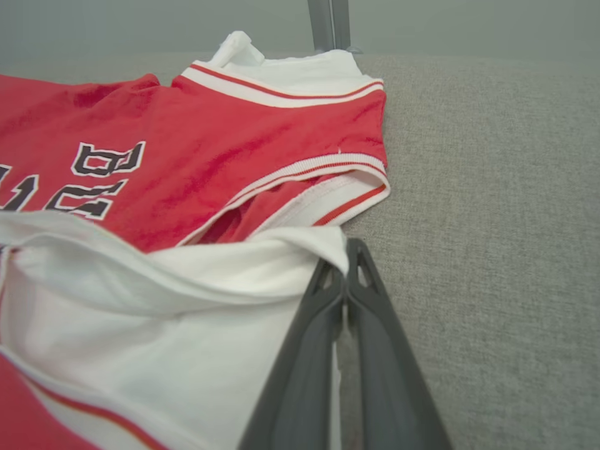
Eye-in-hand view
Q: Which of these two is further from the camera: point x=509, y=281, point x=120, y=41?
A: Point x=120, y=41.
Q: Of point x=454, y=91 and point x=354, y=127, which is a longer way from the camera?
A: Point x=454, y=91.
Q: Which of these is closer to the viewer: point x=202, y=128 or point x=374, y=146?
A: Point x=374, y=146.
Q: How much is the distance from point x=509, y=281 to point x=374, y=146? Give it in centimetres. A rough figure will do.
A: 10 centimetres.
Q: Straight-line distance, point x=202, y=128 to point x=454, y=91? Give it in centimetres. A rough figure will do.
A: 18 centimetres.
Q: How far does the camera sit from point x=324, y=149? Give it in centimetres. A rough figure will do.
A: 17 centimetres.
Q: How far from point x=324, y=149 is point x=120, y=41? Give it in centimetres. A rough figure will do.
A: 82 centimetres.
